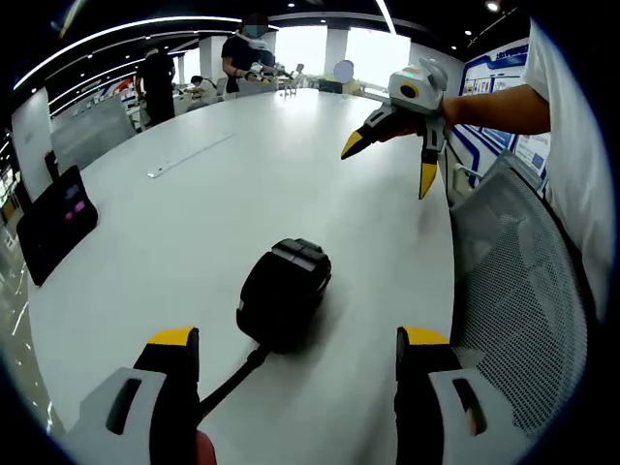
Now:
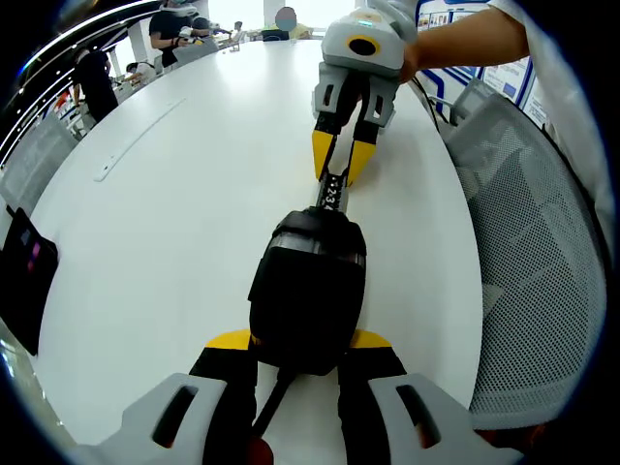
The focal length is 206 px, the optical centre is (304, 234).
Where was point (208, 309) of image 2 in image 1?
[216, 297]
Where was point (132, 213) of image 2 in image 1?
[175, 213]
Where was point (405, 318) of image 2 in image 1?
[366, 346]
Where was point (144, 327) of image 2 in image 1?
[159, 296]
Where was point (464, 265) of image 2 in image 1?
[436, 318]
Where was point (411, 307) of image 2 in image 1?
[373, 339]
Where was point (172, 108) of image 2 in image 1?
[226, 138]
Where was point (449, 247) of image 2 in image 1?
[425, 300]
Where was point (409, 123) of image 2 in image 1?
hidden
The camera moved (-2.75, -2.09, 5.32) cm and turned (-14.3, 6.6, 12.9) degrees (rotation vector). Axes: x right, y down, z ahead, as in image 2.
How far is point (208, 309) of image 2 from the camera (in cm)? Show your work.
Match in image 1: (216, 297)
Lens distortion: too large to triangulate
Depth by eye ~ 14.6 cm
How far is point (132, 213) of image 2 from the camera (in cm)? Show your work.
Match in image 1: (175, 213)
Lens distortion: too large to triangulate
Depth by eye ~ 19.2 cm
